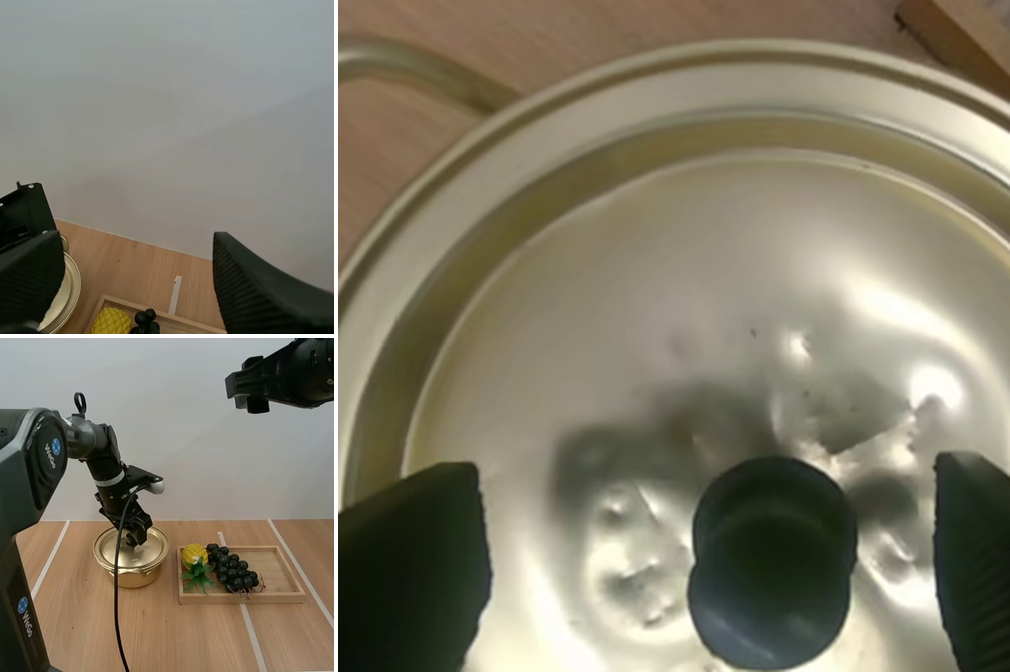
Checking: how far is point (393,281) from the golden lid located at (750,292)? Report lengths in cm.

6.0

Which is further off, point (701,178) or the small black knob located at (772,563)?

point (701,178)

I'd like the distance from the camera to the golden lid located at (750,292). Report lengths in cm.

13.9

